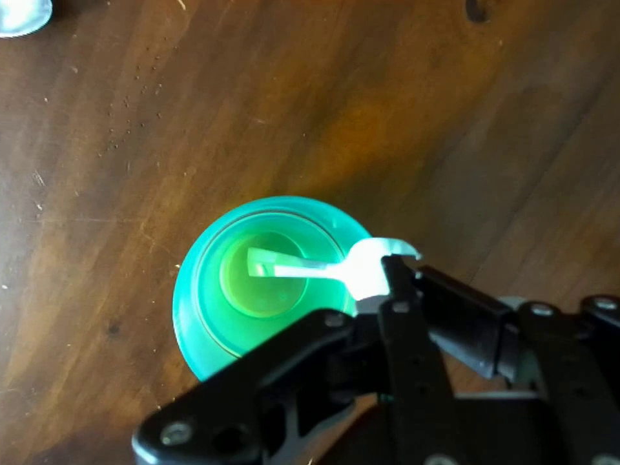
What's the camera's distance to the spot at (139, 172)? 318 millimeters
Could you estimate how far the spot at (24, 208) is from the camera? 326 millimeters
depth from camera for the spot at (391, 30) 294 millimeters
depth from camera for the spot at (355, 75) 301 millimeters
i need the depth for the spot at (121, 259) 334 millimeters
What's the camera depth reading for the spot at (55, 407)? 365 millimeters
